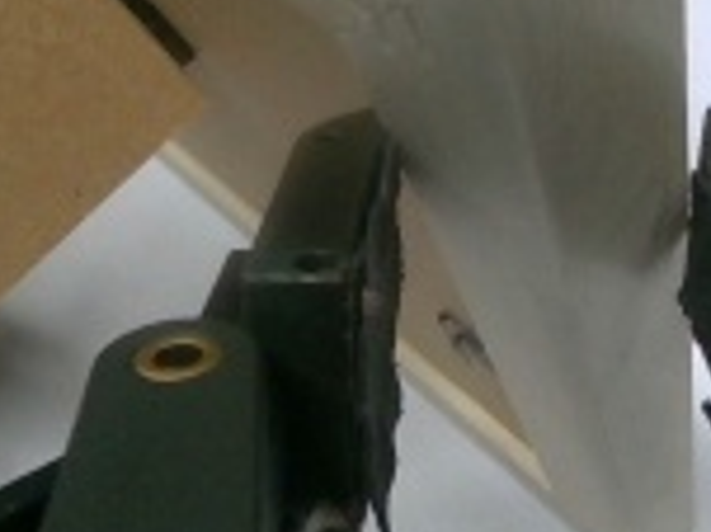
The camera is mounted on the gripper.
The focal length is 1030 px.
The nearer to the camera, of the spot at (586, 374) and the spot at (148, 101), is the spot at (586, 374).
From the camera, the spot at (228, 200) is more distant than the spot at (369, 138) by 19.9 centimetres.
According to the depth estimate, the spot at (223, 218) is 30.1 centimetres from the camera.
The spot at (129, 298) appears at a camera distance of 28.8 centimetres.
